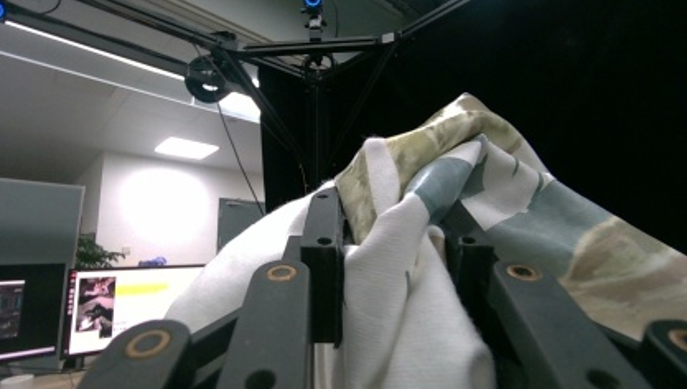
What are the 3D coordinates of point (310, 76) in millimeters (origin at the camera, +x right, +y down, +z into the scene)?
(-144, -513, 1558)

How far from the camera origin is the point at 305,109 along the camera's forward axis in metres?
1.588

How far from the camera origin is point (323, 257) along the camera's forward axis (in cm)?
7.8

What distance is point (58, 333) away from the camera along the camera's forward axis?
1.436m

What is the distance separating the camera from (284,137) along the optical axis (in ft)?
4.826

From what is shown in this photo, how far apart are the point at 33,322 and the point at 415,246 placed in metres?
1.870

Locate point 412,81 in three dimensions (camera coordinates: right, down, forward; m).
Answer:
(0.239, -0.392, 1.240)

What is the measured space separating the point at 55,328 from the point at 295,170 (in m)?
1.161

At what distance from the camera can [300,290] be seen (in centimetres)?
6.6

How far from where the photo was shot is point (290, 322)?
59 mm

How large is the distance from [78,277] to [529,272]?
188.3 centimetres

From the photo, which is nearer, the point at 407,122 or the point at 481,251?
the point at 481,251

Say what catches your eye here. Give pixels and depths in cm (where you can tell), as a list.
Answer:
- cloth (424, 271): 8.0 cm
- ceiling panel (186, 147)

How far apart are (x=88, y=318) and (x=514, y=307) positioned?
6.190 ft

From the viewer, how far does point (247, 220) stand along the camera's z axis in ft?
17.389

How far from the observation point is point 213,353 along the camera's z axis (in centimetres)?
6.5

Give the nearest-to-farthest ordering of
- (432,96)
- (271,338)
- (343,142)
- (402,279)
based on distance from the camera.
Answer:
1. (271,338)
2. (402,279)
3. (432,96)
4. (343,142)

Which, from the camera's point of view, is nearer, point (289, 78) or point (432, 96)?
point (432, 96)
